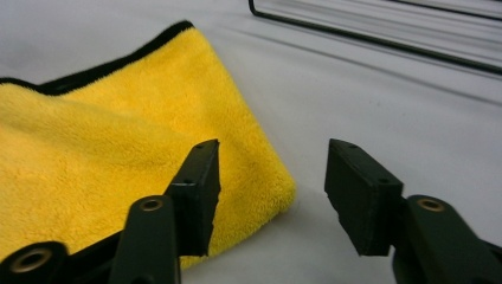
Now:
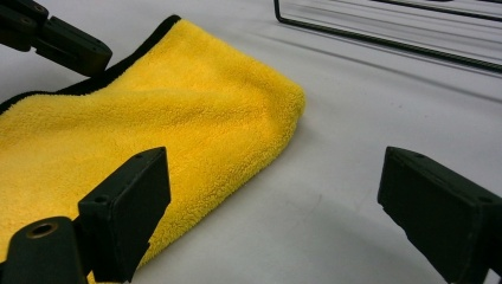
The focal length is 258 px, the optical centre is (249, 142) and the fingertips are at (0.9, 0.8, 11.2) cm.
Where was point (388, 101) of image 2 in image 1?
[368, 99]
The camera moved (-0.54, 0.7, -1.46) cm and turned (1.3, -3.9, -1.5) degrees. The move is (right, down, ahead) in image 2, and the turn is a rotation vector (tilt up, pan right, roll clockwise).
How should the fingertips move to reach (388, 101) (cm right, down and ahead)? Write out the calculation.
Same point in image 1: (368, 99)
Lens distortion: small
With the camera's turn undone = (368, 99) rotated by (-1.3, 3.9, 1.5) degrees = (391, 107)
Shift in y = 107 - 101 = 6 px, too small to triangulate
Estimated depth: about 16.5 cm
Right of the camera = (x - centre x) * depth / focal length = (388 - 249) * 16.5 / 258 = 8.9 cm
Down from the camera = (y - centre y) * depth / focal length = (101 - 142) * 16.5 / 258 = -2.6 cm
From the fingertips = (right, down, depth) - fingertips = (8.9, -2.6, 16.5) - (0.9, 0.8, 11.2) = (8.0, -3.4, 5.3) cm
Between the fingers? no
